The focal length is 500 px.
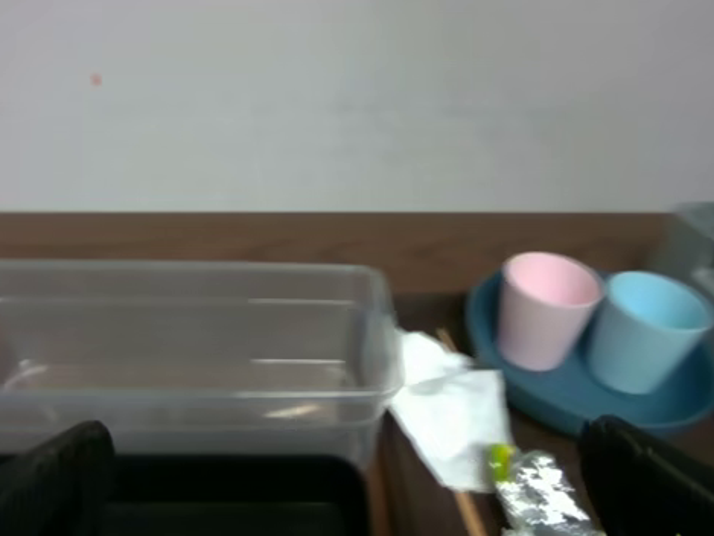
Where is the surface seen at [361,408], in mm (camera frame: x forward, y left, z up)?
(298, -3, -85)

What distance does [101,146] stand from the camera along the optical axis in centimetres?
59.0

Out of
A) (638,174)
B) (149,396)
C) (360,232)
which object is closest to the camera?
(149,396)

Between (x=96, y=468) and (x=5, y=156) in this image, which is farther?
(x=5, y=156)

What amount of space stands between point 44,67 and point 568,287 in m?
0.586

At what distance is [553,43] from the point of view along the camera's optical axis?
1.891ft

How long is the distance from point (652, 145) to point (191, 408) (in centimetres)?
67.0

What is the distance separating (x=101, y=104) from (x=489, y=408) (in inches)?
20.80

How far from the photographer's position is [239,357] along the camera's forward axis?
17.02 inches

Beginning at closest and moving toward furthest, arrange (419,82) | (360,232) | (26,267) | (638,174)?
(26,267) → (419,82) → (360,232) → (638,174)

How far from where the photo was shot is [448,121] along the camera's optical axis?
0.614 meters

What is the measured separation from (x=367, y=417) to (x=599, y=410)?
8.56 inches

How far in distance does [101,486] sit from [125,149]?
586mm

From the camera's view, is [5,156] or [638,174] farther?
[638,174]

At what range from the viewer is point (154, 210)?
643 millimetres

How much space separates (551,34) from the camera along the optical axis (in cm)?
57.1

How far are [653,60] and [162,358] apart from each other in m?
0.649

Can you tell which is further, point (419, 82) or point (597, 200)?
point (597, 200)

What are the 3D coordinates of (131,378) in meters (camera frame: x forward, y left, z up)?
(0.406, 0.187, -0.092)

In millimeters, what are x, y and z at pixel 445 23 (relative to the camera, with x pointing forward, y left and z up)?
(551, -98, 272)

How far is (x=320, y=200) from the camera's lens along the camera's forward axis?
657 mm

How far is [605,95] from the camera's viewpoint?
618 millimetres

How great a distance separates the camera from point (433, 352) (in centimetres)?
41.2
